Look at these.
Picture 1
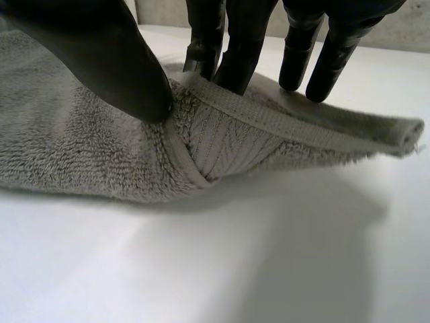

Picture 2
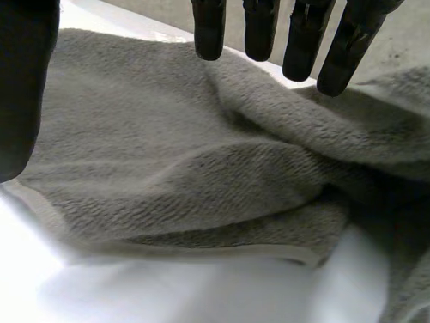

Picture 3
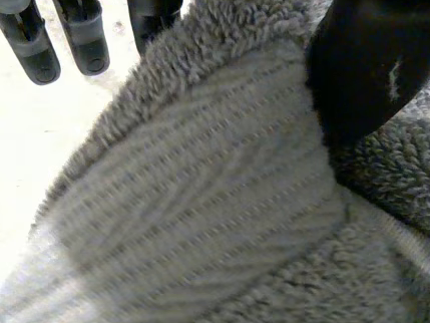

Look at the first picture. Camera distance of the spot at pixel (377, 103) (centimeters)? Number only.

29.6

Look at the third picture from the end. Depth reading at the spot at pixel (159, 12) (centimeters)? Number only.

84.3

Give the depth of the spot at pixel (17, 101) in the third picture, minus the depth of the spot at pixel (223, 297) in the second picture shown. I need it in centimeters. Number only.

36.7

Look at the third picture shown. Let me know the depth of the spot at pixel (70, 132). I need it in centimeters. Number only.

56.7

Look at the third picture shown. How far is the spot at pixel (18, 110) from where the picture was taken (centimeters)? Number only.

53.2

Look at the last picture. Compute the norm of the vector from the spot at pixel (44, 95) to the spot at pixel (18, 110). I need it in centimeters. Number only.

3.9

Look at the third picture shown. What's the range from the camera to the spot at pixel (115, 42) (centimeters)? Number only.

58.6

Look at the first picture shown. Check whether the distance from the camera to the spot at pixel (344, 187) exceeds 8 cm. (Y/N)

Y

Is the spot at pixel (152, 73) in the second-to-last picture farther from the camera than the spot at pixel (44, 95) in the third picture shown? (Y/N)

N

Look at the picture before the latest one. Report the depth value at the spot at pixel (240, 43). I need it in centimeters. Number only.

68.3

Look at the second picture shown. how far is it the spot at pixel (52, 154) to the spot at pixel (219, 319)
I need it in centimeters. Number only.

15.1

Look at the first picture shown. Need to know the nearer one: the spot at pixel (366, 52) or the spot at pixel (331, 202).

spot at pixel (331, 202)

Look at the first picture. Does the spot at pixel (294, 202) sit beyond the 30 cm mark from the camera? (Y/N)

N

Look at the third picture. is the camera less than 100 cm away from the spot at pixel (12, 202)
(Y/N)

Y

